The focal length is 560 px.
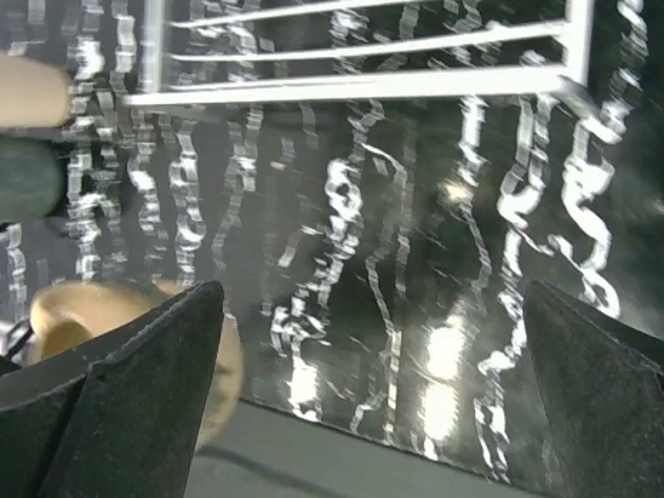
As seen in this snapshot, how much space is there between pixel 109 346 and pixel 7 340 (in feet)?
2.170

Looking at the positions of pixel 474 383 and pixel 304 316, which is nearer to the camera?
pixel 474 383

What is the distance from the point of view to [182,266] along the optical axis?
1.668 feet

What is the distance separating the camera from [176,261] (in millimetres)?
513

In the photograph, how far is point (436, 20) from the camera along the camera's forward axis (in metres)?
0.361

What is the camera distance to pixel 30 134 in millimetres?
617

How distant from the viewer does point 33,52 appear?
60.3cm

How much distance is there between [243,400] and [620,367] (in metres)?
0.427

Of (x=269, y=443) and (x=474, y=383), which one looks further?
(x=269, y=443)

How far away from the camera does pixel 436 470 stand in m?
0.388

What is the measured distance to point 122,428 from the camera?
97 mm

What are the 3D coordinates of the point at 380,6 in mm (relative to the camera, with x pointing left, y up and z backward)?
(-34, 170, -382)

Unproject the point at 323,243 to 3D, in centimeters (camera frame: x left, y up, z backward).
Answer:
(0.6, 0.5, -42.5)

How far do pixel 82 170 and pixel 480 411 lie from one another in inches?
17.51

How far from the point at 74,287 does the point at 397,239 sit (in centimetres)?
20.2

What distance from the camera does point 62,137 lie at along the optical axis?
23.13 inches

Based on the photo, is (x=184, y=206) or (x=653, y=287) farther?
(x=184, y=206)

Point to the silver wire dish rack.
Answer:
(373, 89)
